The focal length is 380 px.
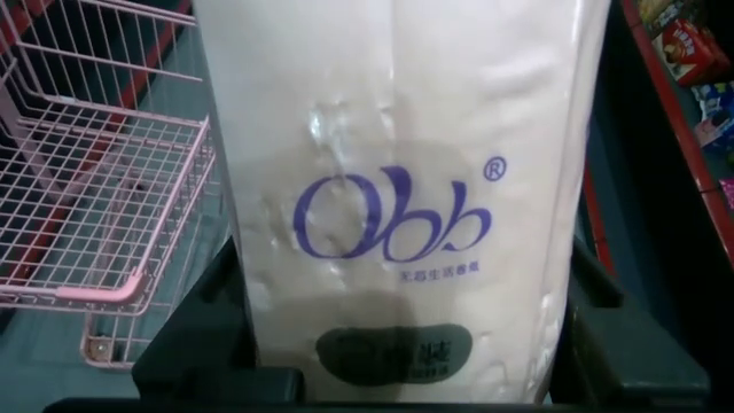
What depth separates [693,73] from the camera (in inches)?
42.63

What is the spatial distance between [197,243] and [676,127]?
4.766ft

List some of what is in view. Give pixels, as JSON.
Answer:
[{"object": "pack", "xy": [400, 230]}]

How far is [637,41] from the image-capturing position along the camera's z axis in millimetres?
1234

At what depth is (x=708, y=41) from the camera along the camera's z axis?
1105 millimetres

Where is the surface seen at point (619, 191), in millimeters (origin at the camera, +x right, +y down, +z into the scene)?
(891, -63, 1292)

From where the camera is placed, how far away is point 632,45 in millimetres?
1261

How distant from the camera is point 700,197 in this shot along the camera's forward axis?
3.060 ft

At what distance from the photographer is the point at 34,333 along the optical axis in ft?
3.233

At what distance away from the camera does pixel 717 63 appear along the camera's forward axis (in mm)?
1046

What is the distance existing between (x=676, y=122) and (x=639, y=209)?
29.6 centimetres

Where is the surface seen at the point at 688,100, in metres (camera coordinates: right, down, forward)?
(0.952, -0.320, 1.086)

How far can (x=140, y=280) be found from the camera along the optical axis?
0.443 meters

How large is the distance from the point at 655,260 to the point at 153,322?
1480mm
